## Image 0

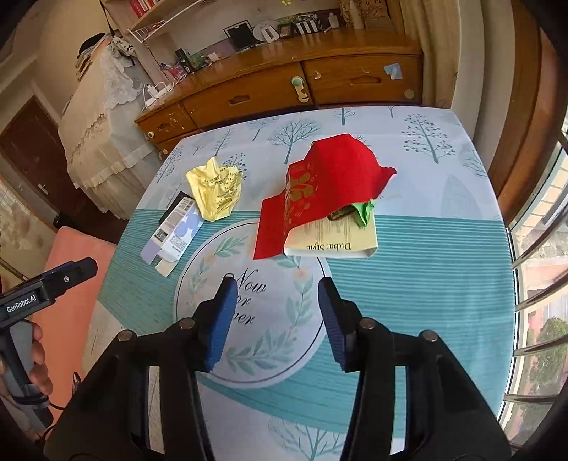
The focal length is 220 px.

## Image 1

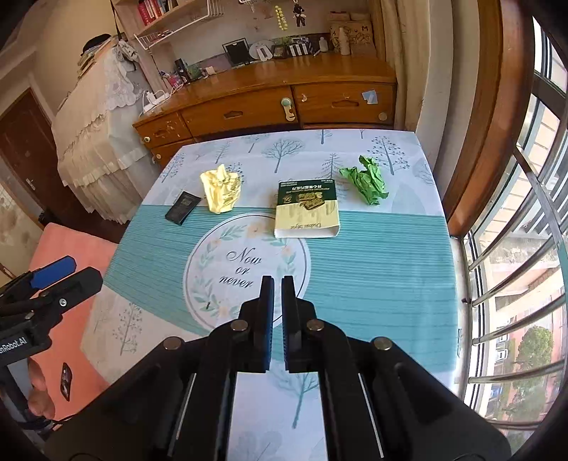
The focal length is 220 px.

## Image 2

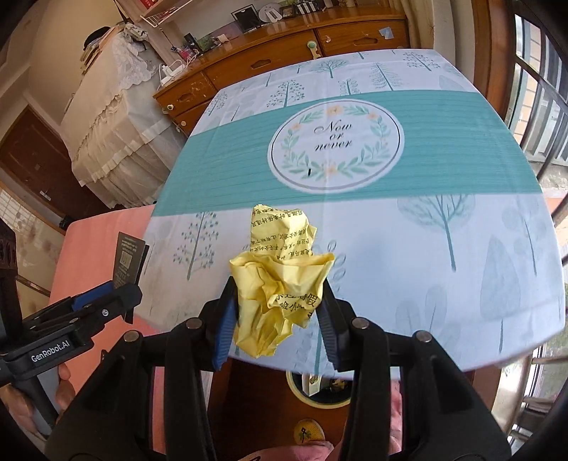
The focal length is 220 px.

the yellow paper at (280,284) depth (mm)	100
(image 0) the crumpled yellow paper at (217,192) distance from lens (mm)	288
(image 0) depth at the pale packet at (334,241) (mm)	203
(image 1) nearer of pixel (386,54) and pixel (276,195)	pixel (276,195)
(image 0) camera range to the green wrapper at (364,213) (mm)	195
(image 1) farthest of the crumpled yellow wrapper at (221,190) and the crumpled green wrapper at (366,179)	crumpled yellow wrapper
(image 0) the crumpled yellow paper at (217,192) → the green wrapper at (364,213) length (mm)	191
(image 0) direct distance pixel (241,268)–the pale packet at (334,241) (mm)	118
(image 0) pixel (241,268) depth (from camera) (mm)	258
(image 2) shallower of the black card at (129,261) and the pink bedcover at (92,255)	black card
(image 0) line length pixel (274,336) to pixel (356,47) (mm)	652
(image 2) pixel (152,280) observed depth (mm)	305
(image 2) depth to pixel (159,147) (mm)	1114
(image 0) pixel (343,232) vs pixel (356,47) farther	pixel (356,47)
